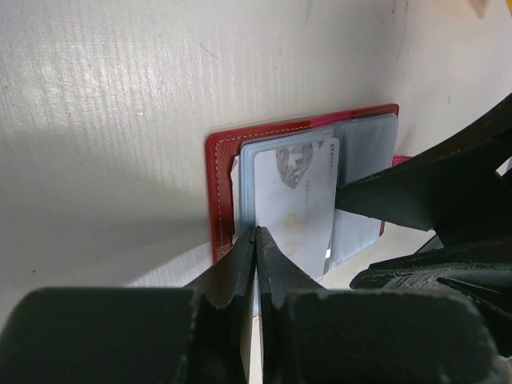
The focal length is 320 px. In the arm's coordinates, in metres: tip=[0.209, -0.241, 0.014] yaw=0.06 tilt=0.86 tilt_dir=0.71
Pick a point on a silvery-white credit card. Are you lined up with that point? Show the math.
Silvery-white credit card: at (296, 176)
Where the gripper would land if lowered vertically: (243, 227)
Offset right in the picture: about 0.028 m
Offset up in the picture: about 0.021 m
Picture right, in the arm's axes = (cos(yaw), sin(yaw)) = (cos(0.06), sin(0.06)) = (0.998, 0.060)
Picture up, in the arm's axes = (-sin(yaw), cos(yaw)) = (-0.060, 0.998)
Move = offset right * picture right + offset up * picture up = 0.028 * (0.998, 0.060) + 0.021 * (-0.060, 0.998) = (0.027, 0.023) m
Target = tip + move = (0.209, -0.241) + (0.027, 0.023) = (0.236, -0.218) m
Length of the move = sqrt(0.027^2 + 0.023^2) = 0.035 m
Lined up (within 0.02 m)? 0.035 >= 0.02, so no
